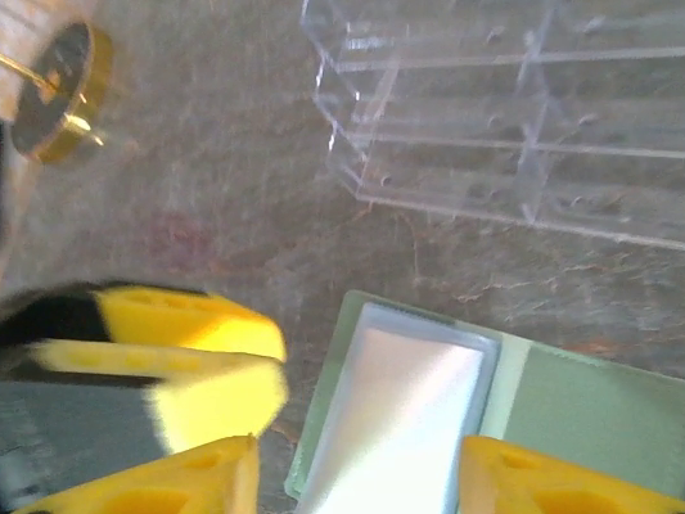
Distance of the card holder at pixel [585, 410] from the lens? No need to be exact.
Roughly 183 millimetres from the viewpoint.
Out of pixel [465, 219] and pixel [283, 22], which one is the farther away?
Pixel [283, 22], it's more distant.
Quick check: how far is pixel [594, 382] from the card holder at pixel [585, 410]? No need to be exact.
Looks like 11 millimetres.
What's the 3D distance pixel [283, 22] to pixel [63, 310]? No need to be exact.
I'd say 267 millimetres.
